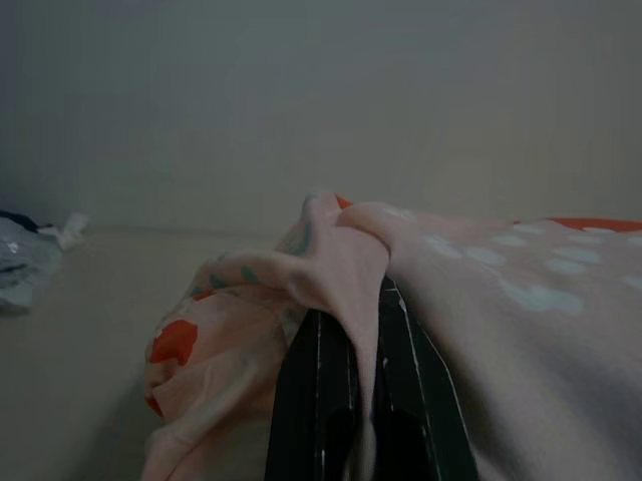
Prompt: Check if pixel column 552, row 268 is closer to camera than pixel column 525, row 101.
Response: Yes.

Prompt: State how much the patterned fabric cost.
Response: Can't tell from the photo.

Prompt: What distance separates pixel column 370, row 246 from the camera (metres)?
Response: 0.107

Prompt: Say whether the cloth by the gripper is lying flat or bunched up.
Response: Bunched up.

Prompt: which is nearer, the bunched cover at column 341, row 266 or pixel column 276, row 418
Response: pixel column 276, row 418

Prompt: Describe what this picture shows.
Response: A dim view of black gripper fingers at a bunched pale pink cloth with red, white and teal patterns, on a plain light surface with some crinkled clear plastic at the left edge.

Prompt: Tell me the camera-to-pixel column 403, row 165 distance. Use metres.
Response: 0.896

